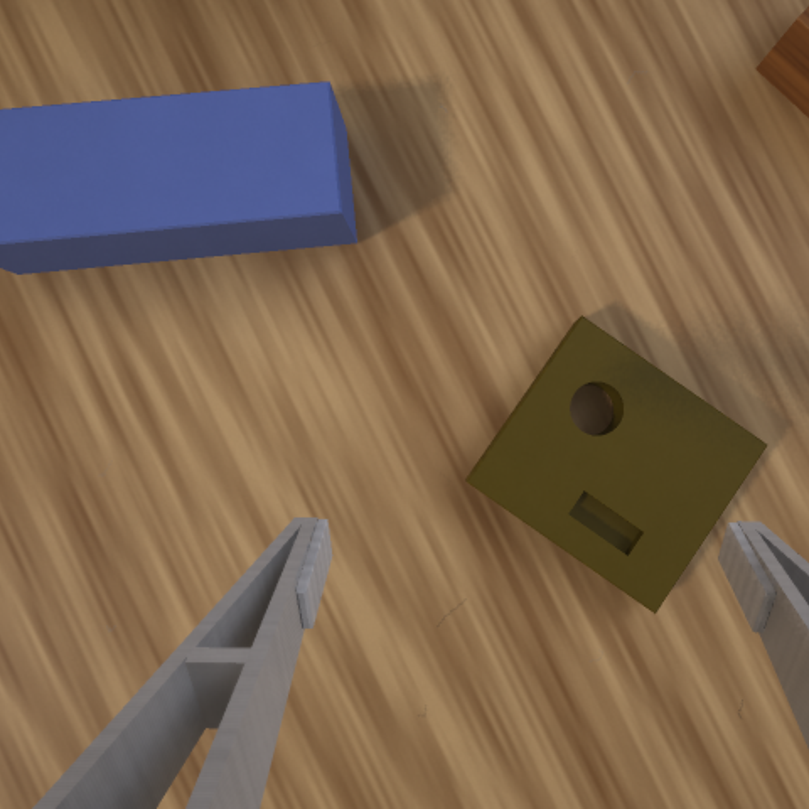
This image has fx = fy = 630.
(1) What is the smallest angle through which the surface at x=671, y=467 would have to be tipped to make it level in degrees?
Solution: 0
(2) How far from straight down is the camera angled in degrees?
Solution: 5
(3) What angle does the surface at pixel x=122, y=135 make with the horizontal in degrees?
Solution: 0
